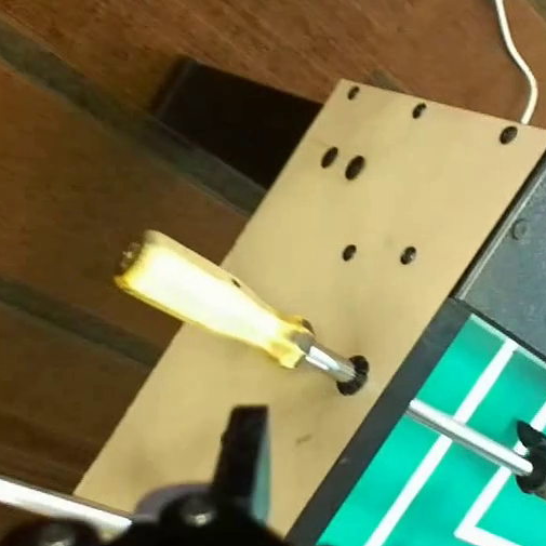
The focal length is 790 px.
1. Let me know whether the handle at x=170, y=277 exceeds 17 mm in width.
Yes
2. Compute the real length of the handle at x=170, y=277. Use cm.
Roughly 12.8 cm
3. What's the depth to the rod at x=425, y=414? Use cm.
Roughly 56.2 cm
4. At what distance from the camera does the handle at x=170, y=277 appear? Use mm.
Roughly 432 mm
